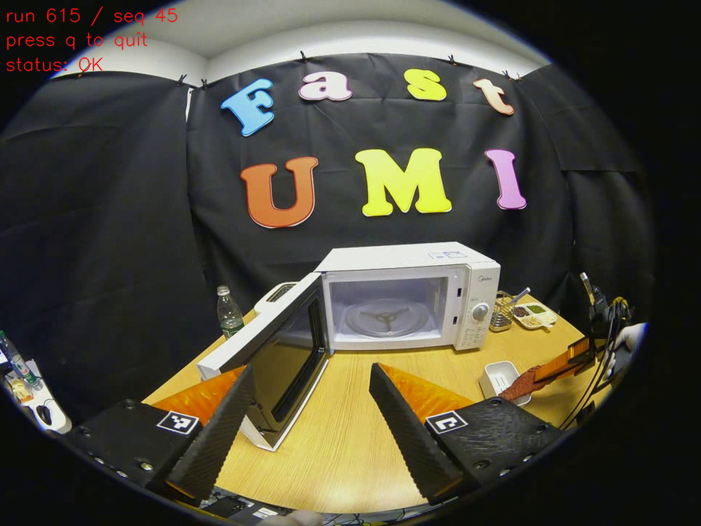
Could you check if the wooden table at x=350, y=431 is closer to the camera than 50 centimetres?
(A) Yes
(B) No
(A)
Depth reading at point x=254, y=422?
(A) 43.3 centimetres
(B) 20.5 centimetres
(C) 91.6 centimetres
(B)
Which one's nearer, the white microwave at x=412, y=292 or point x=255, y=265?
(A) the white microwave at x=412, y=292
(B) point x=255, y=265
(A)
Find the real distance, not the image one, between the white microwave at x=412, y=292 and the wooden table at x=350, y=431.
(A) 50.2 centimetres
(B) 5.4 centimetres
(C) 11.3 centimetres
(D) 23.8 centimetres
(A)
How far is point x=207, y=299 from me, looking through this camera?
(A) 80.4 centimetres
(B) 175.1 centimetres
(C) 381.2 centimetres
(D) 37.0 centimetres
(A)
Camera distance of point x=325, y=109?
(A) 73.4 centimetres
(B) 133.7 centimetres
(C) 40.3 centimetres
(A)
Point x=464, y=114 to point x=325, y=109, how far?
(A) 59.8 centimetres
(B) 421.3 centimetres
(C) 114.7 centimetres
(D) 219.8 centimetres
(A)
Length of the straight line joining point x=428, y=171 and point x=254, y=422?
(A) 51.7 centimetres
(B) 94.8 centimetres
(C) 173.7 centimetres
(B)
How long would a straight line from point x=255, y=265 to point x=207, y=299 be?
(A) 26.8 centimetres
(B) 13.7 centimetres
(A)
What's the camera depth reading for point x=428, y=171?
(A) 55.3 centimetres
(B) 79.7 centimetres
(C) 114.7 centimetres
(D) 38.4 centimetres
(B)
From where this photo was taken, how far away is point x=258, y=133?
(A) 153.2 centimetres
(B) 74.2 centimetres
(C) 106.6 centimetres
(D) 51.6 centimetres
(B)
